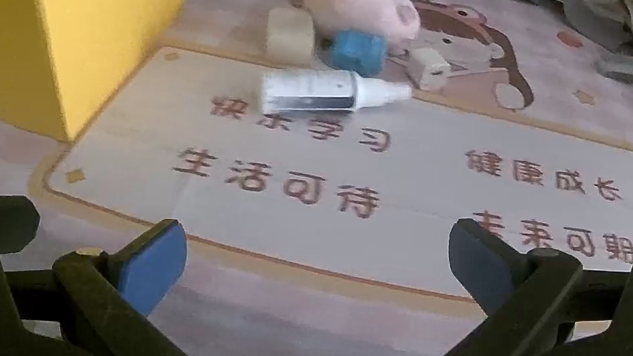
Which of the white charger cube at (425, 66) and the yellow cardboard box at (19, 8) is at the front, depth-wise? the yellow cardboard box
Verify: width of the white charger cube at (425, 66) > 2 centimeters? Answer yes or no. yes
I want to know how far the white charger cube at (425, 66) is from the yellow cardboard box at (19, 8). 318 millimeters
